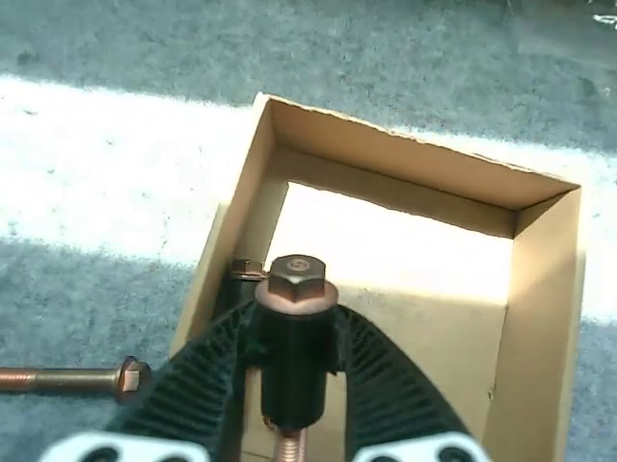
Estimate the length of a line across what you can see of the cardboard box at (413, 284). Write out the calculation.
Physical size ≈ 15.1 cm
Opposite edges: (213, 225), (577, 334)
Apparent size = sqrt((577 - 213)^2 + (334 - 225)^2) = 380 px
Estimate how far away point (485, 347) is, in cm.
22.0
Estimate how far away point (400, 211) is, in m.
0.230
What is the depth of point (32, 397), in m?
0.193
